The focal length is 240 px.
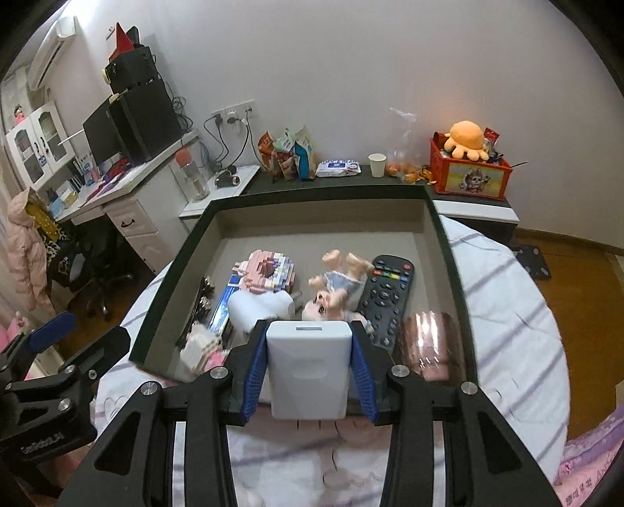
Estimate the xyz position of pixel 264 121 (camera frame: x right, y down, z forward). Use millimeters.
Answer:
(-201, -684, 972)

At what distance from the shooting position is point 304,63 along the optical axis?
72.6cm

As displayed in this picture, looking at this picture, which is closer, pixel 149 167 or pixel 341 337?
pixel 341 337

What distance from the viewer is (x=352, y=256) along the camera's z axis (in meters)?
0.180

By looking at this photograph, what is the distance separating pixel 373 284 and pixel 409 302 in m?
0.041

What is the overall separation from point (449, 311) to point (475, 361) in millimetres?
63

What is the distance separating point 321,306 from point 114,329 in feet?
0.492

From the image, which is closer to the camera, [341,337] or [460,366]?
[341,337]

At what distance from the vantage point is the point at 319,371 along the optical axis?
0.328 ft

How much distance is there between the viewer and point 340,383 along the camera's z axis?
0.101m

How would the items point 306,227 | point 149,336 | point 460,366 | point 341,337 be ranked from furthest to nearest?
point 306,227, point 149,336, point 460,366, point 341,337

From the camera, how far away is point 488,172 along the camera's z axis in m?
0.677

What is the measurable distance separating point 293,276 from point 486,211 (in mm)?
870

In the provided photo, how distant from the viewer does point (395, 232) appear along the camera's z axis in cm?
28.2

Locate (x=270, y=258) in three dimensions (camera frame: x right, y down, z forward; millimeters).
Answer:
(-39, -9, 251)

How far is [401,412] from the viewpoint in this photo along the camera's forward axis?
5.8 centimetres

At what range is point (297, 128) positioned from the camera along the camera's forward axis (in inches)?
38.12
